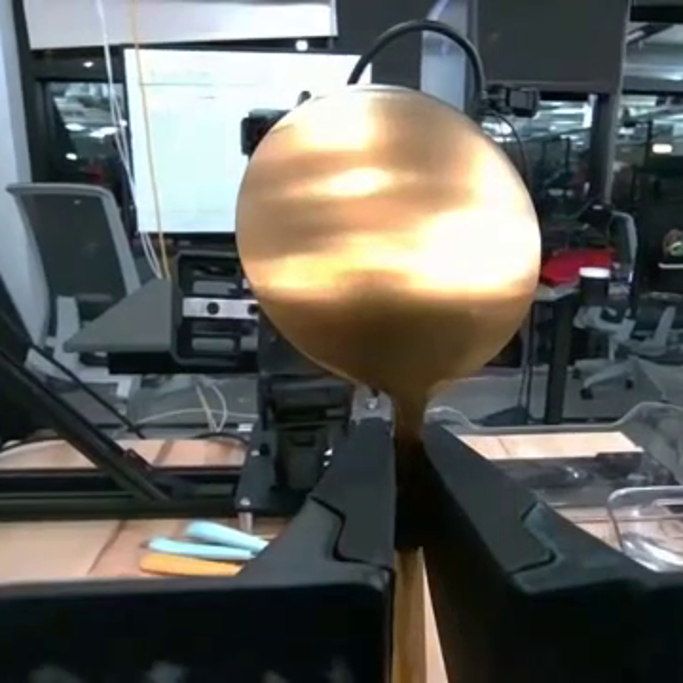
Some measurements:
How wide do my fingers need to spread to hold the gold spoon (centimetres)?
roughly 4.5 cm
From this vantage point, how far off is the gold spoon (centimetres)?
About 9.1 cm from the camera.
